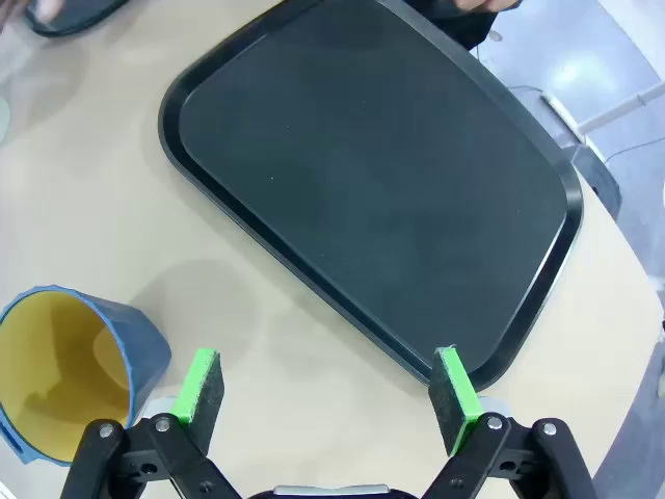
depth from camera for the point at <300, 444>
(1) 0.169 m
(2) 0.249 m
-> 2
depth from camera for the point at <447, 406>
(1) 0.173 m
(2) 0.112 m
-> 2
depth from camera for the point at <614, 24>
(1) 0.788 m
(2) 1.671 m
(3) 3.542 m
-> 2
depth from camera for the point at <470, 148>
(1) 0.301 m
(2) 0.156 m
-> 1
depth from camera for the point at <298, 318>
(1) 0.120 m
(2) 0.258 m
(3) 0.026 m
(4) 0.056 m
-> 2
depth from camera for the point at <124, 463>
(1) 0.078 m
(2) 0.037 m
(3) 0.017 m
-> 1
